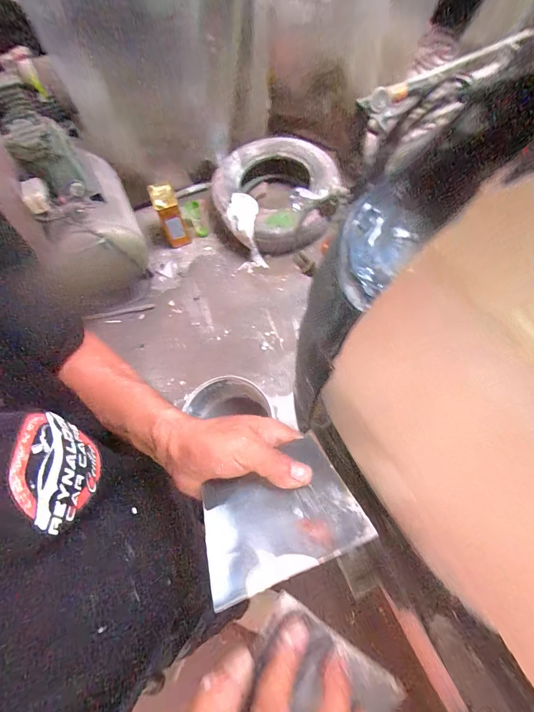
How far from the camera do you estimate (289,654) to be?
0.739 feet

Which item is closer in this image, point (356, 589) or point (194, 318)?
point (356, 589)

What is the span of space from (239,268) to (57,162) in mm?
802

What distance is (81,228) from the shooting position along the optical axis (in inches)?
46.50

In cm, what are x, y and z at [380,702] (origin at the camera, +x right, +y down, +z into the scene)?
(8.4, 25.8, 25.4)

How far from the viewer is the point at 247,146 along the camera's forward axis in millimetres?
1697

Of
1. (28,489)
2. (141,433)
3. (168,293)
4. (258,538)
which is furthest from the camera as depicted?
(168,293)

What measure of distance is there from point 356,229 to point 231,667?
1.133 feet

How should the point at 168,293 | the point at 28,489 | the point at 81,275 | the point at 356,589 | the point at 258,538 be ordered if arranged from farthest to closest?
the point at 168,293, the point at 81,275, the point at 356,589, the point at 258,538, the point at 28,489

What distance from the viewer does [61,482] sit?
0.226 meters

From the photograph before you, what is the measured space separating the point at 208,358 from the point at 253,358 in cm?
20.0

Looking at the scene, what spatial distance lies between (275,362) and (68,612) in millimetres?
1153

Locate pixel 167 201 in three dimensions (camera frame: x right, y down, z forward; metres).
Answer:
(-0.440, -0.684, 1.502)

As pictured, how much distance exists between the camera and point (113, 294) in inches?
60.55

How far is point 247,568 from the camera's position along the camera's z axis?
0.805 ft

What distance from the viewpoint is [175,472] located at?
289mm

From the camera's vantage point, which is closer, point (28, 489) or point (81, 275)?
point (28, 489)

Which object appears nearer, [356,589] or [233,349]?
[356,589]

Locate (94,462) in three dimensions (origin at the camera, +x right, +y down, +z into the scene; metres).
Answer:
(-0.132, 0.081, 0.259)

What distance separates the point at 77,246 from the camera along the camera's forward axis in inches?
48.53

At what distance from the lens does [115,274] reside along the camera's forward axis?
144.6cm

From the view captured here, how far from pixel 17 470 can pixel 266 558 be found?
173 millimetres

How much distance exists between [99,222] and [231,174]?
787mm
